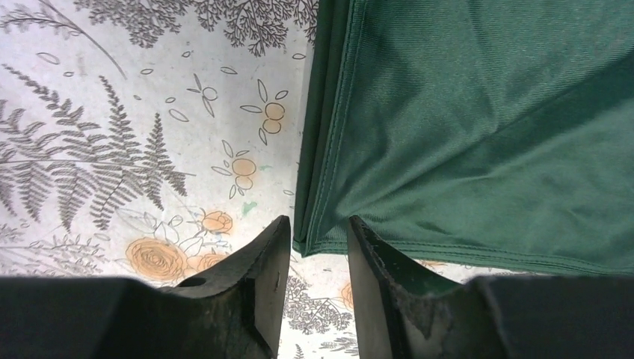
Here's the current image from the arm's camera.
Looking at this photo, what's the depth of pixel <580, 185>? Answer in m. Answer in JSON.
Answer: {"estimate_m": 0.177}
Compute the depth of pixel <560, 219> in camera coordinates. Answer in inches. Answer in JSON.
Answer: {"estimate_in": 7.4}
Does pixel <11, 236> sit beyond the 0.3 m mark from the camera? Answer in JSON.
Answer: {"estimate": false}
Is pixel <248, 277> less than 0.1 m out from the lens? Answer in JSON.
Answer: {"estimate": true}
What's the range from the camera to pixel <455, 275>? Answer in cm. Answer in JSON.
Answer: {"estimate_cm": 22.0}
